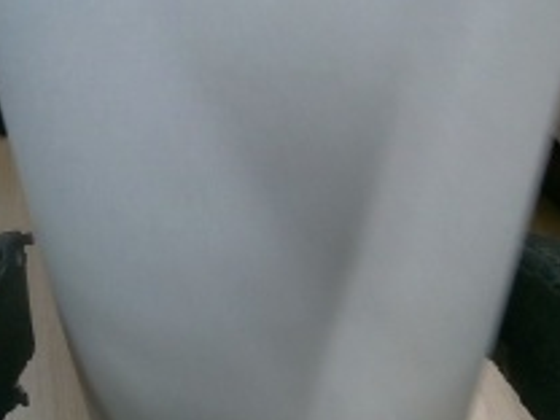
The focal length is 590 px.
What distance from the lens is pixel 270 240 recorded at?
0.212 feet

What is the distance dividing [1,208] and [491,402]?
0.173 meters

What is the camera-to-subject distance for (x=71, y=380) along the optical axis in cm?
17.2

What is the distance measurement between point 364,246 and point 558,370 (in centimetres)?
3.7

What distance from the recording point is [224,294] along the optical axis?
6.6cm

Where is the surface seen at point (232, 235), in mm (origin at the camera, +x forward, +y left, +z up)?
(64, 5, -3)

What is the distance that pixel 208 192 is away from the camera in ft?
0.207

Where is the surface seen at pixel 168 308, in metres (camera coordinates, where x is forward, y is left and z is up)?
(0.067, 0.013, -0.011)

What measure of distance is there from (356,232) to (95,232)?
0.030 meters

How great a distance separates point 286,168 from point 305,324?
0.061ft

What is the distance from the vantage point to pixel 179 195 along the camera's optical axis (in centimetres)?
6.3

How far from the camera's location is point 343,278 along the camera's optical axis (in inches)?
2.64

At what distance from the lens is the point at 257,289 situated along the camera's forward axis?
6.6 centimetres

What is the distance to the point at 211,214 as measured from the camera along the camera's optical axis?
0.209 feet

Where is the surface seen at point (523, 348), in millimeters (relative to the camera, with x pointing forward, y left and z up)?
(89, -35, -20)

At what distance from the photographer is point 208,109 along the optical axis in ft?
0.199
